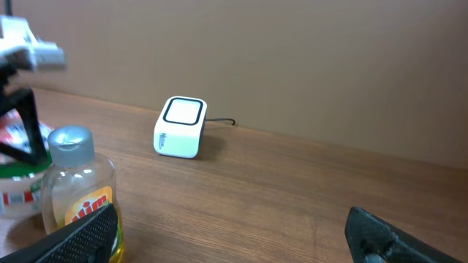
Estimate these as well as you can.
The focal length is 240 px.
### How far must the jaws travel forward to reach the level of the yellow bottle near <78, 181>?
Roughly 8.8 centimetres.

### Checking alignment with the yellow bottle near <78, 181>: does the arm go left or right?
Left.

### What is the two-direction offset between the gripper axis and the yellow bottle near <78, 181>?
Left by 12.8 centimetres; down by 4.9 centimetres.

